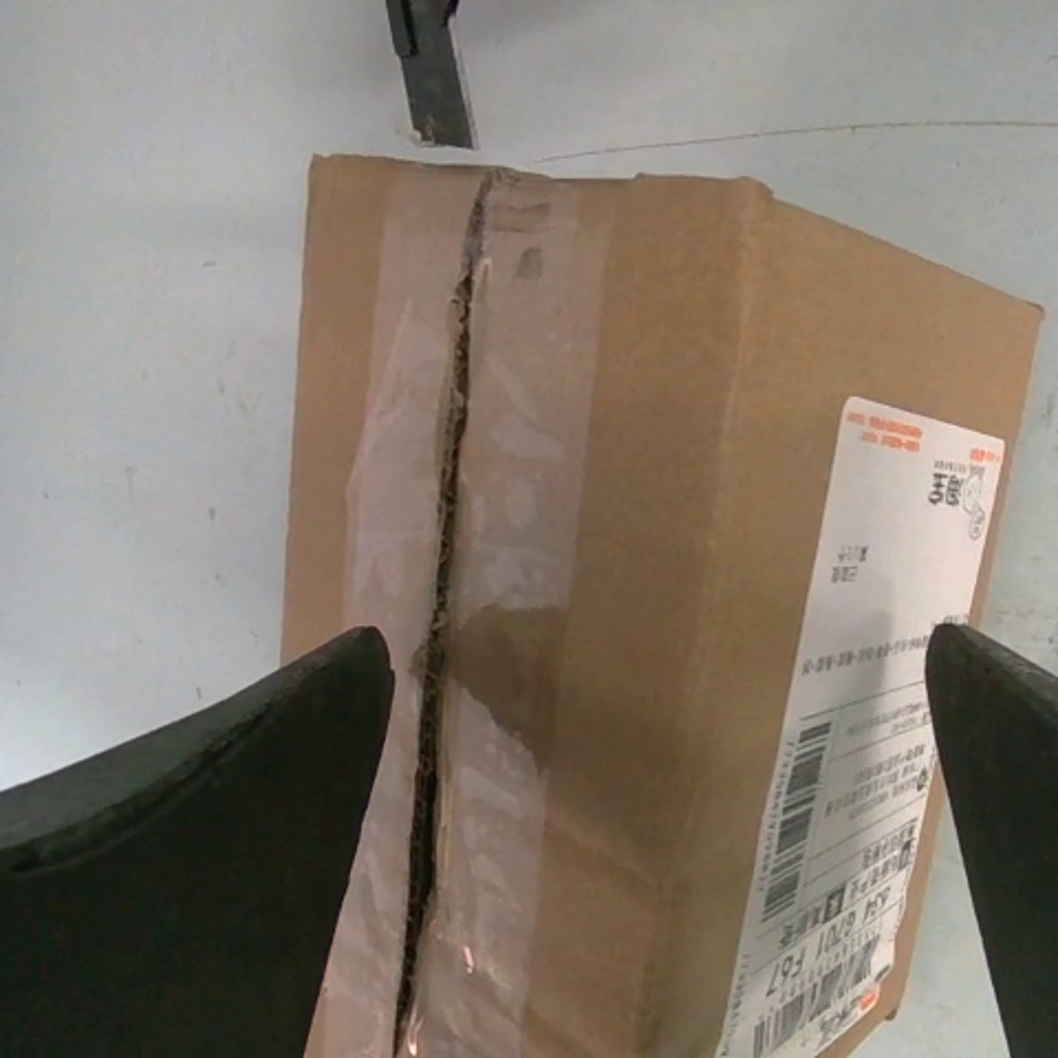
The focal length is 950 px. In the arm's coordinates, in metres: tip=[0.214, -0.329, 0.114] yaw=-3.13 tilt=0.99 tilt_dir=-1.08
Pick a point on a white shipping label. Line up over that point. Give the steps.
White shipping label: pixel (915, 463)
Where the gripper would land: (656, 643)
Error right in the image ≈ 0.025 m
Error up in the image ≈ 0.029 m
Image right, in the arm's axes = (cos(yaw), sin(yaw)) = (cos(-3.13), sin(-3.13)) = (-1.000, -0.012)
Image up, in the arm's axes = (-sin(yaw), cos(yaw)) = (0.012, -1.000)
Move = error right × image right + error up × image up = 0.025 × (-1.000, -0.012) + 0.029 × (0.012, -1.000) = (-0.025, -0.029) m
New position = tip + move = (0.214, -0.329) + (-0.025, -0.029) = (0.189, -0.358) m
Distance to move = √((-0.025)² + (-0.029)²) = 0.038 m
Lined up before moving (within 0.02 m)? 0.038 ≥ 0.02, so no
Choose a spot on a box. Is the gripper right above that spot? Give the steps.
Box: pixel (662, 402)
Where the gripper would land: (656, 643)
Error right in the image ≈ 0.013 m
Error up in the image ≈ 0.036 m
Image right, in the arm's axes = (cos(yaw), sin(yaw)) = (cos(-3.13), sin(-3.13)) = (-1.000, -0.012)
Image up, in the arm's axes = (-sin(yaw), cos(yaw)) = (0.012, -1.000)
Move = error right × image right + error up × image up = 0.013 × (-1.000, -0.012) + 0.036 × (0.012, -1.000) = (-0.013, -0.036) m
New position = tip + move = (0.214, -0.329) + (-0.013, -0.036) = (0.201, -0.365) m
Distance to move = √((-0.013)² + (-0.036)²) = 0.038 m
Lined up (within 0.02 m)? 0.038 ≥ 0.02, so no
